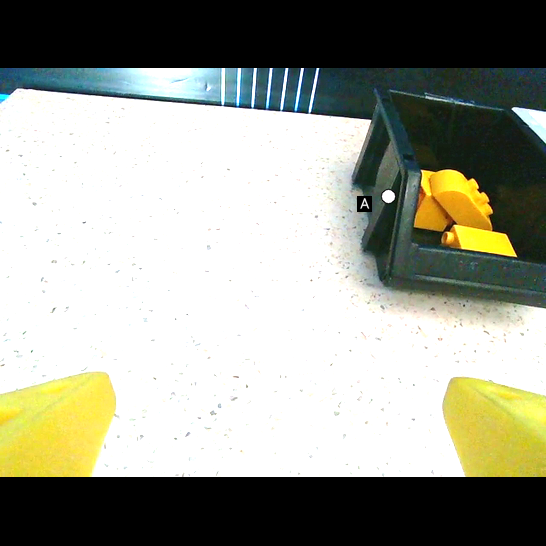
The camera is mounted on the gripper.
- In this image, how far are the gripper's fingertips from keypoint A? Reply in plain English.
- About 161 mm.
